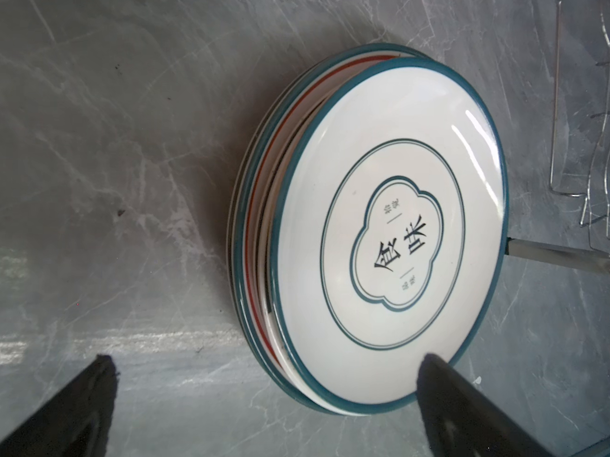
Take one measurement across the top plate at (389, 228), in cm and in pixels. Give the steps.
Real size: about 17.6 cm
Edge pixels: (377, 411), (399, 59)
Size in pixels = sqrt((399 - 377)^2 + (411 - 59)^2) = 353 px
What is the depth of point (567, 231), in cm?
35.6
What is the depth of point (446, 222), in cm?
20.5
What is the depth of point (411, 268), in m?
0.193
